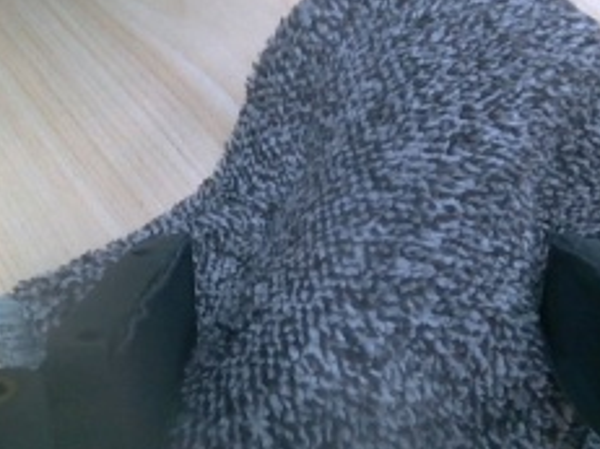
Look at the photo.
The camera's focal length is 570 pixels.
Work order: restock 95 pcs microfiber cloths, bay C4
So how far away from us is the spot at pixel column 201, row 24 in this picture in centimeters?
=> 16 cm
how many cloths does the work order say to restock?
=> 95 pcs
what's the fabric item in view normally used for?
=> It's normally used for wiping or drying things.
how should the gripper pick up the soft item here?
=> Pinch a raised fold, then lift slowly.
How far is the cloth at pixel column 445, row 123 from me, looking through this camera in centimeters?
=> 9 cm
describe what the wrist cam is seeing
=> A speckled grey, fuzzy cloth lies bunched up on a light wood-grain surface, with dark gripper fingers at the left and right edges.
